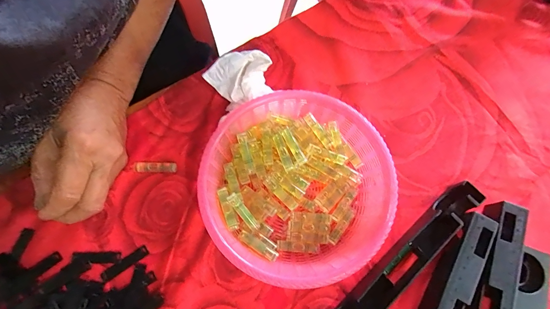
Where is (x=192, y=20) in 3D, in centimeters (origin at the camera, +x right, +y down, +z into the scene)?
(-12.3, -20.0, 44.3)

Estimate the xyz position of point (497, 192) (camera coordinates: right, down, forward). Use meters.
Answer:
(0.233, 0.039, 0.311)

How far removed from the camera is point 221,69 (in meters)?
0.283

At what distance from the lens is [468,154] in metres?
0.319

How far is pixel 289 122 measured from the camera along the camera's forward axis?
307mm

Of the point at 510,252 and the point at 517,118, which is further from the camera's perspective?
the point at 517,118

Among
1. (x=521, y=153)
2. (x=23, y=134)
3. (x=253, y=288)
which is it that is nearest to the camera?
(x=23, y=134)

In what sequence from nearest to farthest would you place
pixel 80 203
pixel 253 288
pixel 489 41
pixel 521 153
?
pixel 80 203, pixel 253 288, pixel 521 153, pixel 489 41

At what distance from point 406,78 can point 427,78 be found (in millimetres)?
25

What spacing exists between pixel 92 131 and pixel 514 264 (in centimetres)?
38.5

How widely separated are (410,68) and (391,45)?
0.125 feet

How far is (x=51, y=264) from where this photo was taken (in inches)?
10.96

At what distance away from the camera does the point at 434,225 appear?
0.940ft

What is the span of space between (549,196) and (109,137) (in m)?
0.436

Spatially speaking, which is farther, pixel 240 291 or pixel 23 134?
pixel 240 291

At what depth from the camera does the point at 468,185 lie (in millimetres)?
283

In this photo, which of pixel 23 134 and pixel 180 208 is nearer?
pixel 23 134

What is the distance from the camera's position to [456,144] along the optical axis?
1.056 feet

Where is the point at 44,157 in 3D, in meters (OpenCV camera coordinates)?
(-0.198, 0.002, 0.255)

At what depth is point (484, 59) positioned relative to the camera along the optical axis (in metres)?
0.354

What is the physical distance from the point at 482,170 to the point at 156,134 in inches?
13.79

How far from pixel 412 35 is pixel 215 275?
34.9 centimetres

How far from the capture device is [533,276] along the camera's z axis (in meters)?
0.265
